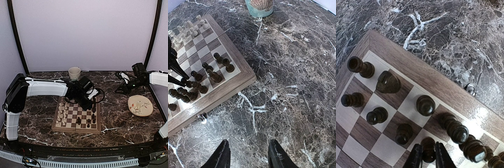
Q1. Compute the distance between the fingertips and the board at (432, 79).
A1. 6.4 centimeters

